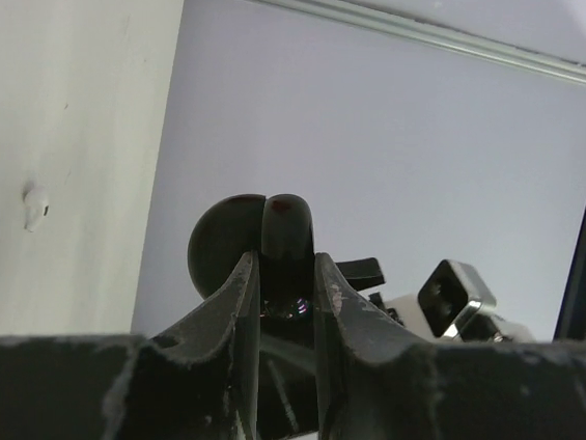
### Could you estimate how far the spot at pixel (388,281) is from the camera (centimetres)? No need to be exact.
Depth: 85 centimetres.

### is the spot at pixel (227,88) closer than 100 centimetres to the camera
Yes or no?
yes

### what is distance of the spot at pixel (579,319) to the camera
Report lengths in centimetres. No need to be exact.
I'd say 226 centimetres.

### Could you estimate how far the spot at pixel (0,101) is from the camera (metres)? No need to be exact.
About 0.22 metres.

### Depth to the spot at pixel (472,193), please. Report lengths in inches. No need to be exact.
Roughly 34 inches.

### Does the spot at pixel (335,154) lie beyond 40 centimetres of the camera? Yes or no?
yes

